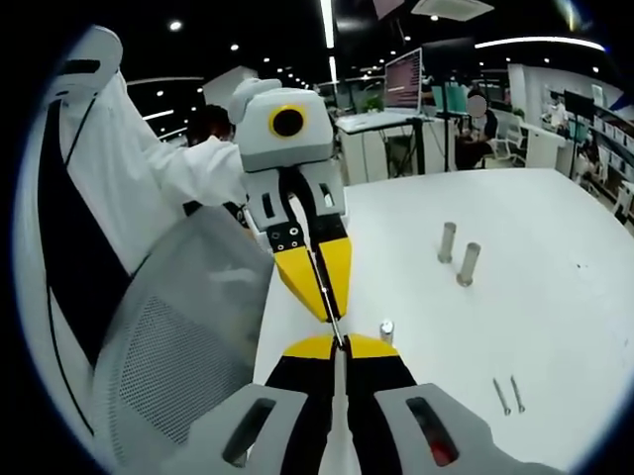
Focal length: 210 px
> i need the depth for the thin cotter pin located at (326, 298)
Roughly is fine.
114 mm
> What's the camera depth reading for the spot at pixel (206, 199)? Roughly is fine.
256 mm
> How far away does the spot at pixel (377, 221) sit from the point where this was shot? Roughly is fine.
425 mm
